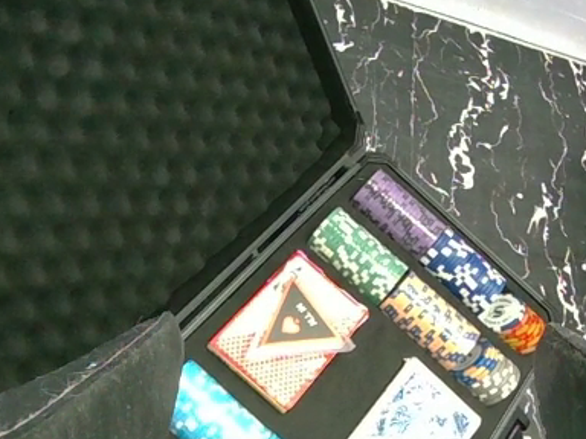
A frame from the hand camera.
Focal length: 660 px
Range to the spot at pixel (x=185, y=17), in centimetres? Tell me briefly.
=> Along the camera's viewing axis, the spot at pixel (x=185, y=17) is 42.5 centimetres out.
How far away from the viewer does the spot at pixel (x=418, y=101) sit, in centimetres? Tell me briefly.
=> The camera is separated from the spot at pixel (x=418, y=101) by 62.6 centimetres.
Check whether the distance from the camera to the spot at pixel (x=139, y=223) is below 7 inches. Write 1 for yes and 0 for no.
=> 0
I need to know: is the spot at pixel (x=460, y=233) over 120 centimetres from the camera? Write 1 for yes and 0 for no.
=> 0
